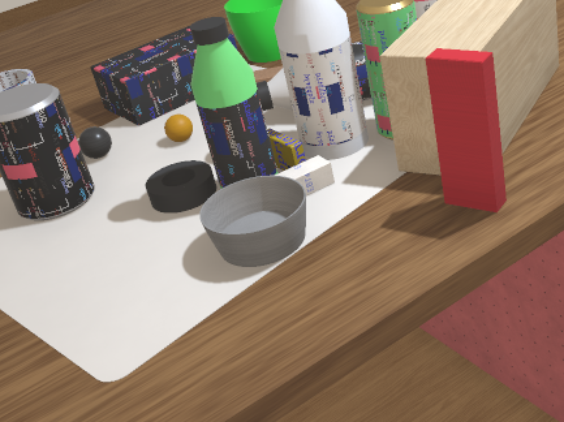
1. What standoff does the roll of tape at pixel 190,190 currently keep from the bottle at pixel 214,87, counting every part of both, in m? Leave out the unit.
0.007
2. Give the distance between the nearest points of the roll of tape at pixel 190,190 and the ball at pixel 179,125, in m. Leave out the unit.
0.073
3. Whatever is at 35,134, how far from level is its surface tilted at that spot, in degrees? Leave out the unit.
90
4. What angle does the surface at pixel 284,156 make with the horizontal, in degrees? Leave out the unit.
90
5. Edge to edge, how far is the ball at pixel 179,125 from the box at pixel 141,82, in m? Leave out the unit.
0.064
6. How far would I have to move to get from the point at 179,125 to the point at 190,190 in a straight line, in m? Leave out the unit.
0.136
